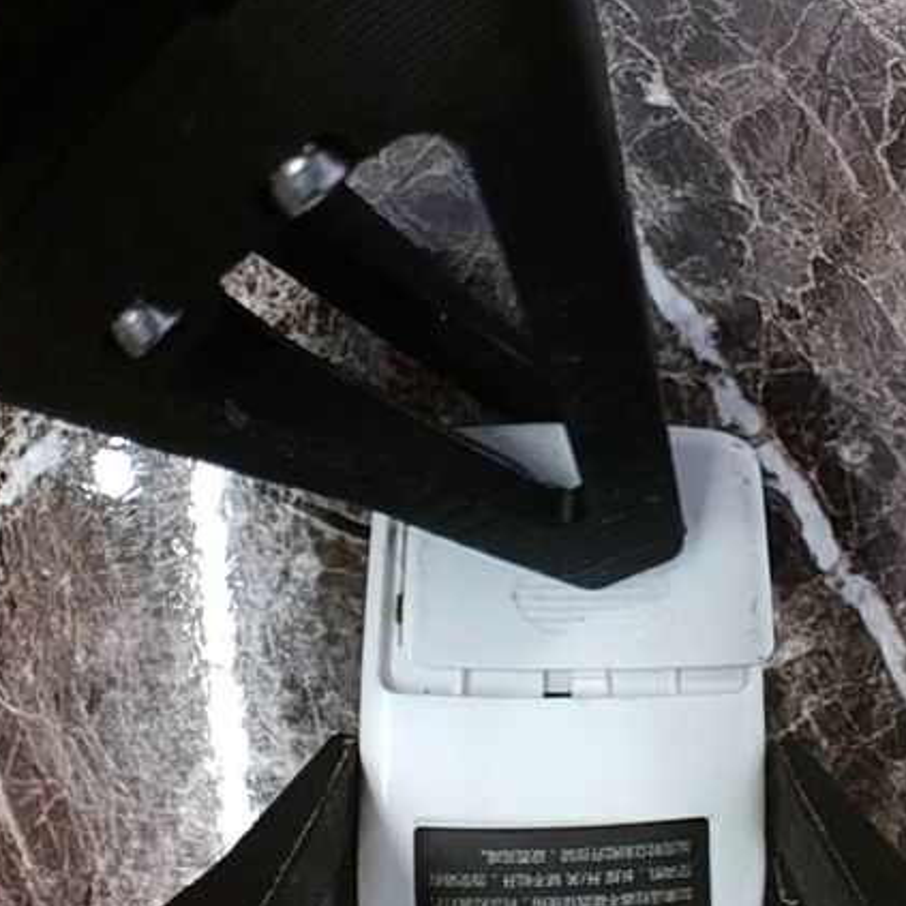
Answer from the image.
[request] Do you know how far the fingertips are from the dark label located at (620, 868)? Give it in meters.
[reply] 0.017 m in a straight line.
